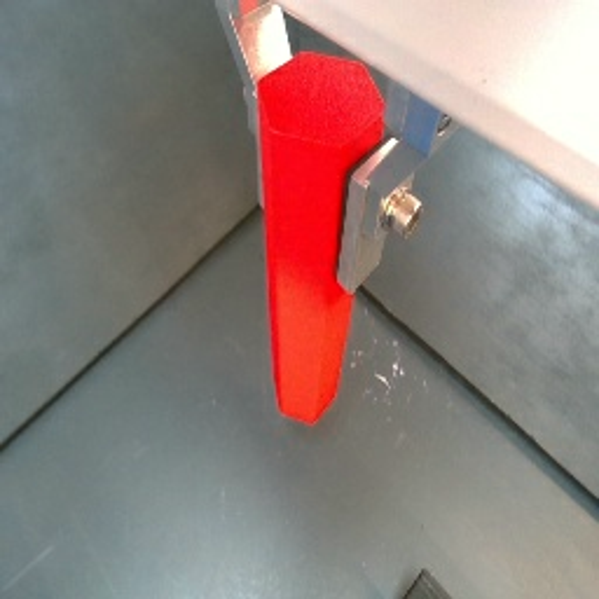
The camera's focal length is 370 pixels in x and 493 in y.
Input: What's the spatial distance between the grey floor at 167,445 and pixel 445,431? If something is missing from the image, reply "N/A".
Output: ~21.0 centimetres
Input: For this image, is pixel 174,328 less than 54 centimetres away from the camera?
Output: yep
Input: Is pixel 307,431 less than 60 centimetres from the camera?
Output: yep
